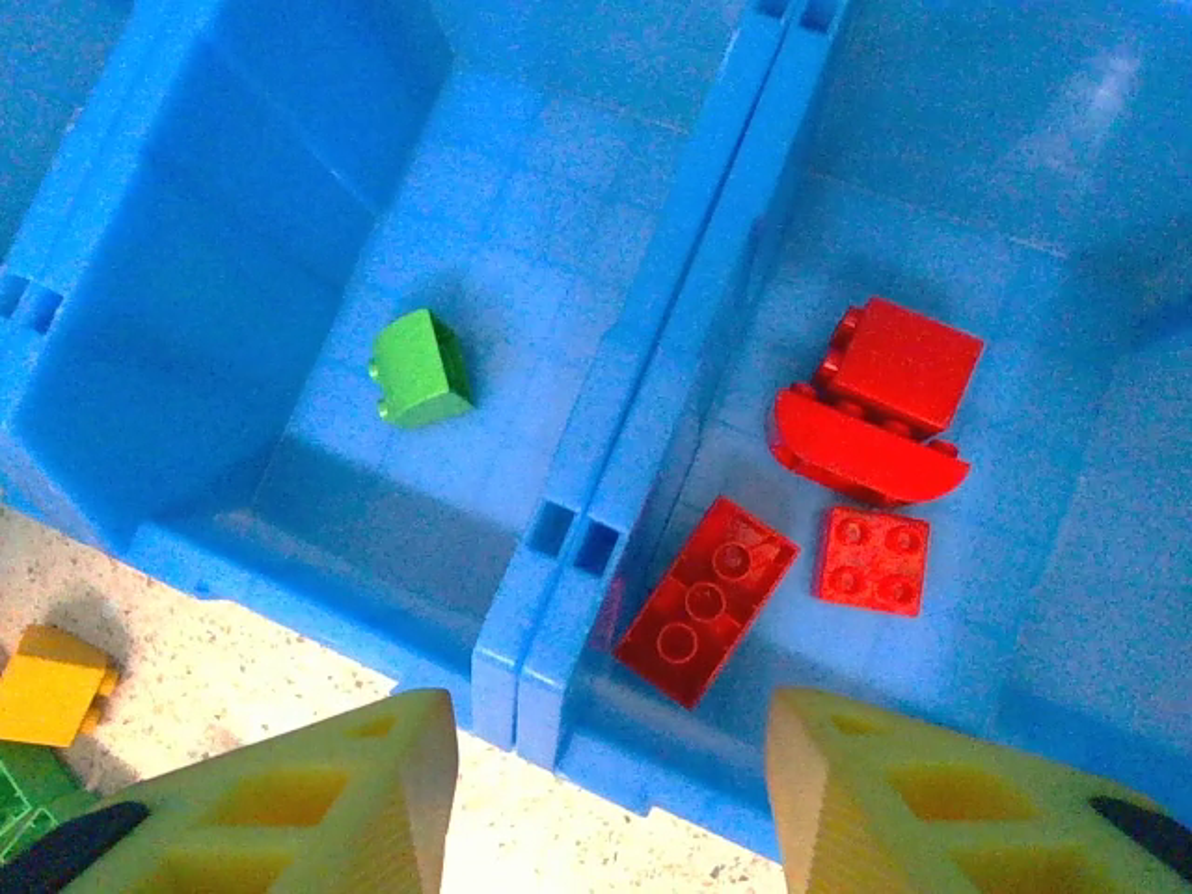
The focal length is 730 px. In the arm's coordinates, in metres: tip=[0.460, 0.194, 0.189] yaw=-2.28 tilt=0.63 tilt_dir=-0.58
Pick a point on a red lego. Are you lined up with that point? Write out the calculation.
Red lego: at (734, 559)
Going straight down, the gripper lands at: (651, 636)
Gap right in the picture ≈ 0.028 m
Gap up in the picture ≈ 0.026 m
Picture right, in the arm's axes = (cos(yaw), sin(yaw)) = (cos(-2.28), sin(-2.28)) = (-0.651, -0.759)
Picture up, in the arm's axes = (-sin(yaw), cos(yaw)) = (0.759, -0.651)
Move = gap right · picture right + gap up · picture up = 0.028 · (-0.651, -0.759) + 0.026 · (0.759, -0.651) = (0.002, -0.038) m
Target = tip + move = (0.460, 0.194) + (0.002, -0.038) = (0.462, 0.156) m
Length of the move = √(0.002² + (-0.038)²) = 0.038 m
Lined up (within 0.02 m)? 0.038 ≥ 0.02, so no
